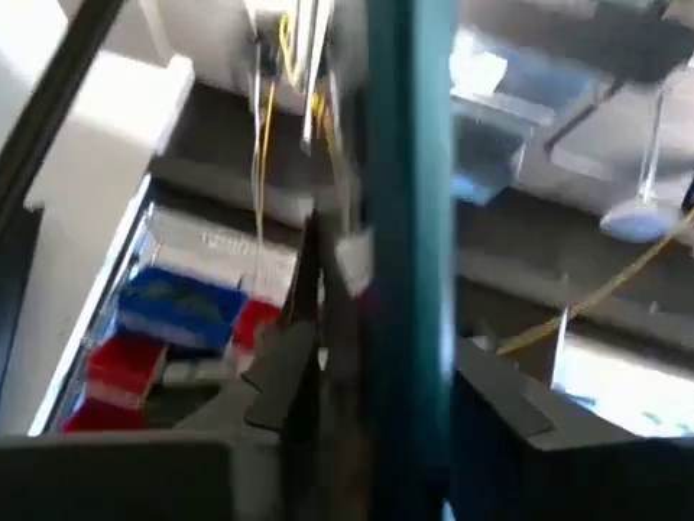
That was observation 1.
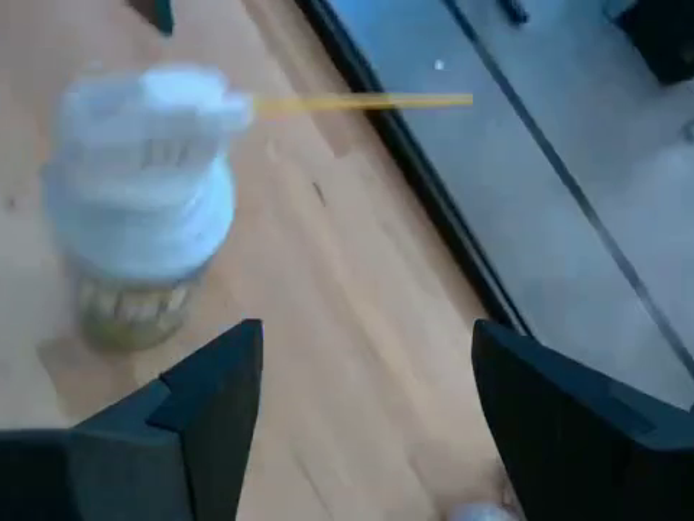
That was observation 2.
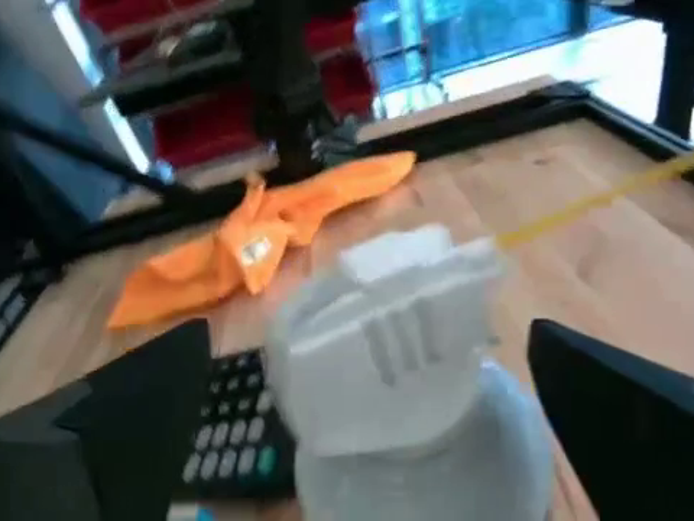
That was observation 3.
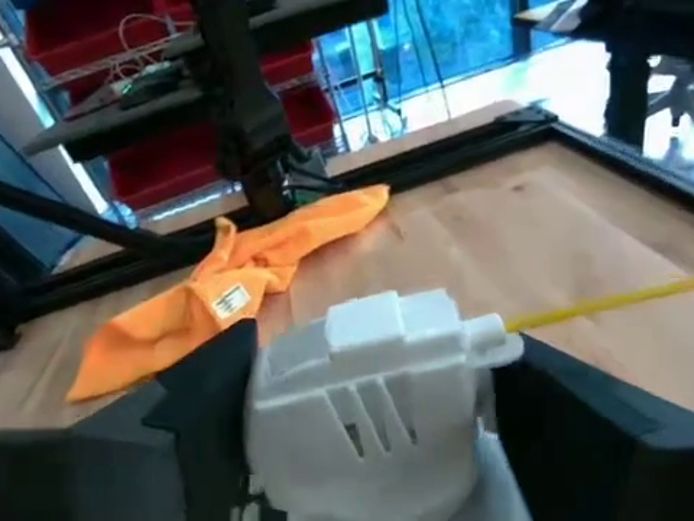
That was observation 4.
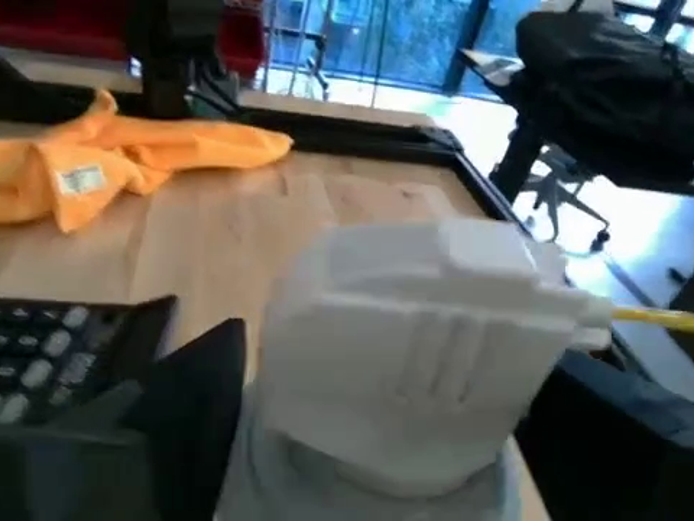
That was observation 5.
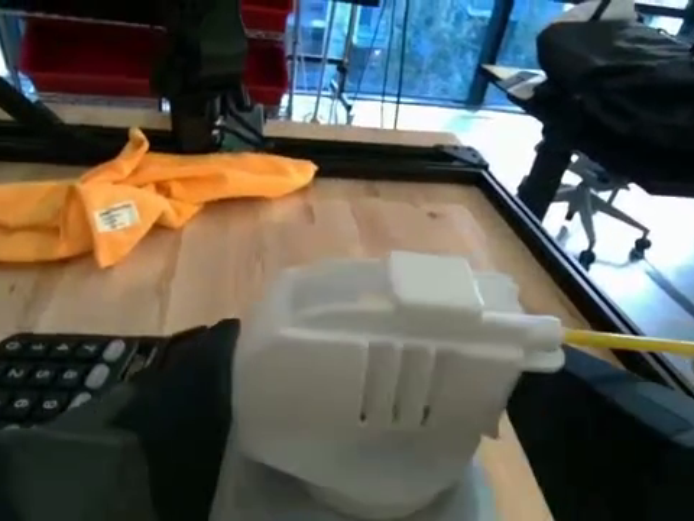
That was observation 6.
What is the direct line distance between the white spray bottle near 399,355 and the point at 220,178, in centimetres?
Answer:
~43 cm.
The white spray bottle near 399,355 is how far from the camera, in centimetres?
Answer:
~8 cm.
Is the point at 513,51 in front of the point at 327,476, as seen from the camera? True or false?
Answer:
False.
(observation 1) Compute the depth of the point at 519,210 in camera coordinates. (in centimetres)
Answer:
~343 cm.
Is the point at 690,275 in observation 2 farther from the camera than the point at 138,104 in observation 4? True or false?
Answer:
True.
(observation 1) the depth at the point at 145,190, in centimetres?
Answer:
~311 cm.
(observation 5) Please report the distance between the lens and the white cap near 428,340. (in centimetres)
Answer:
~7 cm.
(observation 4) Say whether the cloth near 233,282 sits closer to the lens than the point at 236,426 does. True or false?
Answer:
False.
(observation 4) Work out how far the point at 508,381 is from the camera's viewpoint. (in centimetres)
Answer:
~9 cm.
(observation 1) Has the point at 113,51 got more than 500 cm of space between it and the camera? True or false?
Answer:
False.
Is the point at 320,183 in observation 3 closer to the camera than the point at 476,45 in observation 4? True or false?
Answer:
True.
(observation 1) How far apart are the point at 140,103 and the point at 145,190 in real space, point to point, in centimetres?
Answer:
~58 cm.
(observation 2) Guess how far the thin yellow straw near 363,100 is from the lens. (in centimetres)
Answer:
~43 cm.
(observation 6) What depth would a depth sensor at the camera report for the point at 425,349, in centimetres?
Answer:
~8 cm.
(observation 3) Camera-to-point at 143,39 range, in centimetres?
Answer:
~210 cm.
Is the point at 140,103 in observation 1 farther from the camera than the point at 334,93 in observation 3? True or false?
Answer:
True.
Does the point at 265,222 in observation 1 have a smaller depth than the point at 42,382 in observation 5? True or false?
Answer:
False.
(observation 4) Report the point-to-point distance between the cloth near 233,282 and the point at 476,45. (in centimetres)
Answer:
~357 cm.
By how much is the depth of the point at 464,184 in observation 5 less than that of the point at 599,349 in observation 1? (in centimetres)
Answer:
288 cm.
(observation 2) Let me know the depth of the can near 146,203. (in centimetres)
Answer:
~17 cm.
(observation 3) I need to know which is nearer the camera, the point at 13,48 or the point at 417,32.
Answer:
The point at 13,48.
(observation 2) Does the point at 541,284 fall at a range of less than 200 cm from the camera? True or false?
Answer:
True.
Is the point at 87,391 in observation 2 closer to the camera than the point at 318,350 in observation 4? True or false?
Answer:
False.
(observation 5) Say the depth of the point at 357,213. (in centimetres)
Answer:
~48 cm.
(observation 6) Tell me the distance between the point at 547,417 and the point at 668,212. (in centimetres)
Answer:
~318 cm.
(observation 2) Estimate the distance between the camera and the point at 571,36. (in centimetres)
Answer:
~228 cm.
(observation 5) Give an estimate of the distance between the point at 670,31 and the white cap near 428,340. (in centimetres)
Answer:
~484 cm.
